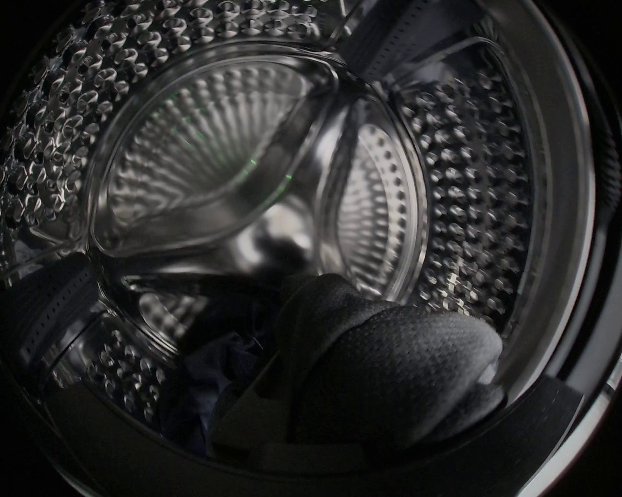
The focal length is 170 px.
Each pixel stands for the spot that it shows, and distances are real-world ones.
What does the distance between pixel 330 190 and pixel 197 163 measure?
15.7 centimetres

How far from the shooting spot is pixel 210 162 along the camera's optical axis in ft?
0.50

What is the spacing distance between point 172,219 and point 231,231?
72 millimetres

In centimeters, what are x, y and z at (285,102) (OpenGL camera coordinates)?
(-3.2, 18.5, -17.1)

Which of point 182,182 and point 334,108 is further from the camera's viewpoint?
point 334,108

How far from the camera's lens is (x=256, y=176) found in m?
0.16

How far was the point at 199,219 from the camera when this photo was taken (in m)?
0.15

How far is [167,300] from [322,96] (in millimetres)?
345

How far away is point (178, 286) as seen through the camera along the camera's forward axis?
0.554 ft

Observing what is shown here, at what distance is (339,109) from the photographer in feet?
0.62

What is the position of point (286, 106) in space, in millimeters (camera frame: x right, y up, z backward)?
(-30, 179, -171)

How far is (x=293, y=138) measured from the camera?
0.564 feet

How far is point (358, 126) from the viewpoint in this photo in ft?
0.67

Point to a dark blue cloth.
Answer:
(214, 376)

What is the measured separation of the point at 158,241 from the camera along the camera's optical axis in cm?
15.0

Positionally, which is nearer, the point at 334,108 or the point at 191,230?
the point at 191,230

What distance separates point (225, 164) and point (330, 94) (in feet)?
0.57
